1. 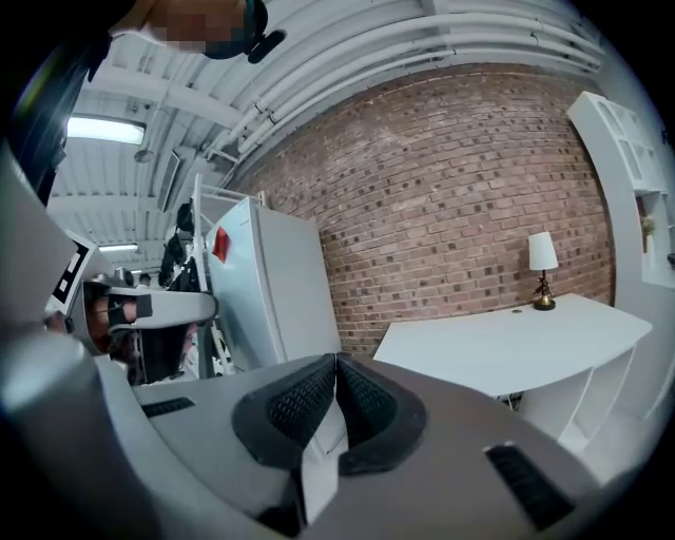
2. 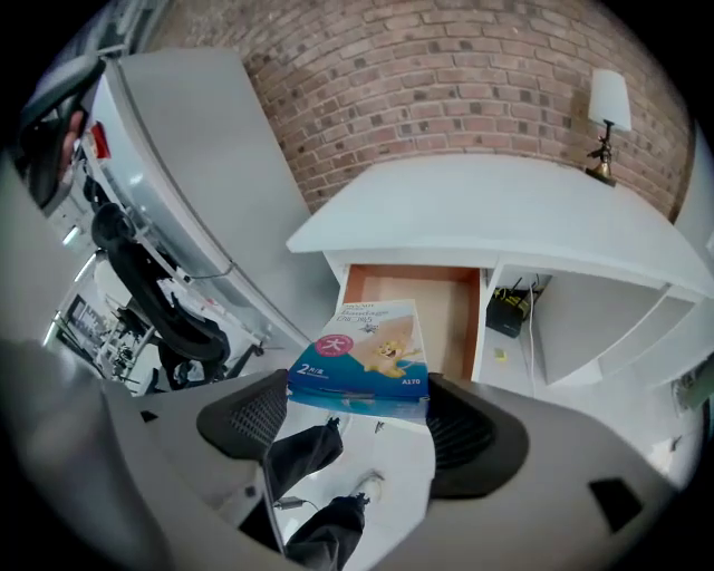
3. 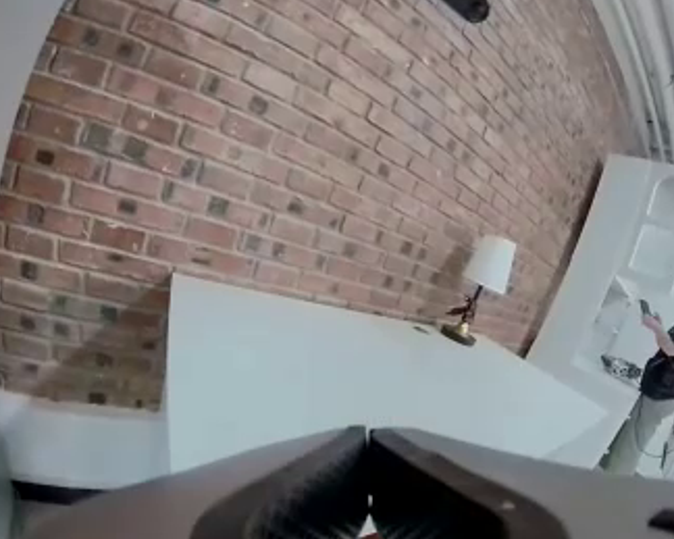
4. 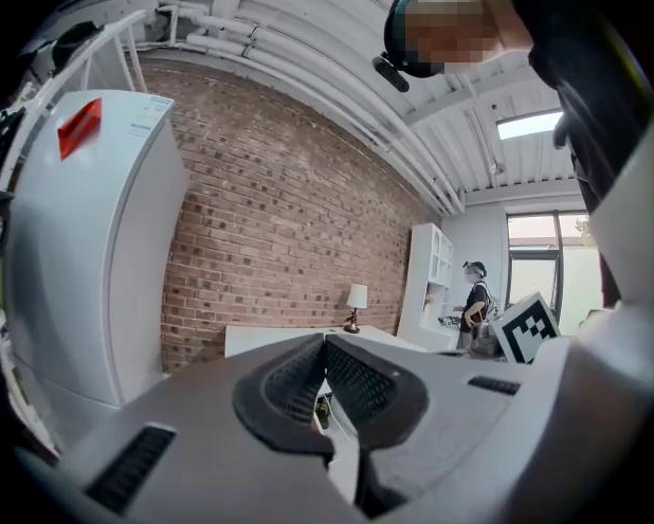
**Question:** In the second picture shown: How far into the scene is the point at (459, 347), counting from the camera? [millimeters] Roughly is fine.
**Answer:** 353

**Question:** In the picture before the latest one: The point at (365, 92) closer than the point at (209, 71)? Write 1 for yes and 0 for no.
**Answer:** 0

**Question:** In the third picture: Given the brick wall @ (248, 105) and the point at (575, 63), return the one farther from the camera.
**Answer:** point at (575, 63)

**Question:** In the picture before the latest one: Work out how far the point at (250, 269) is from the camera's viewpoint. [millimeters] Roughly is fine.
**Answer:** 755

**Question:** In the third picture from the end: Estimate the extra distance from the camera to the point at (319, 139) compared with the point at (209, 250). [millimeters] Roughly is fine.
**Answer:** 188

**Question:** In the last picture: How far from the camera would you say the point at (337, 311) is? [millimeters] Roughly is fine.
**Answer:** 1296

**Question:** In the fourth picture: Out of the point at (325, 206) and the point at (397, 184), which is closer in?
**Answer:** point at (325, 206)

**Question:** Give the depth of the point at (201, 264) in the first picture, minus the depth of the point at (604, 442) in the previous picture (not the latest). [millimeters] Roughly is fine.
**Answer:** -461

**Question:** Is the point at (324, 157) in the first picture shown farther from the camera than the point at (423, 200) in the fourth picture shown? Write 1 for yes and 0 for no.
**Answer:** 0

